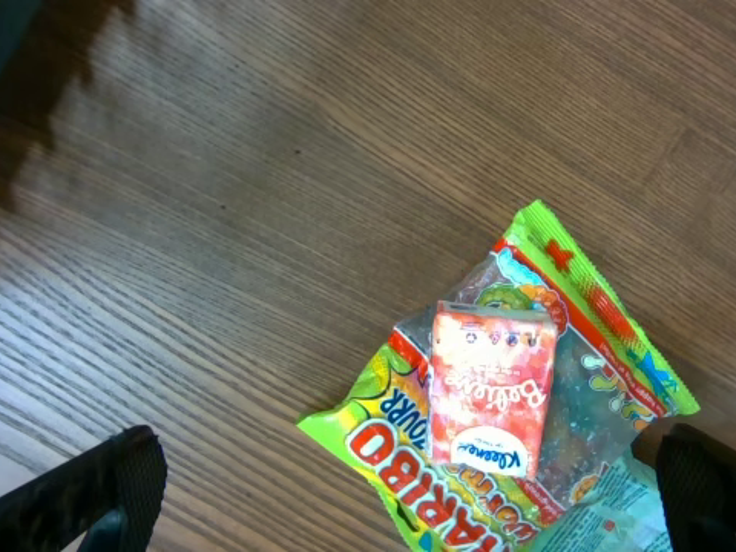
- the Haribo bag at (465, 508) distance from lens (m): 0.25
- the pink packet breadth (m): 0.05
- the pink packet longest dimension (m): 0.07
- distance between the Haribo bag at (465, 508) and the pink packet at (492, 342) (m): 0.10
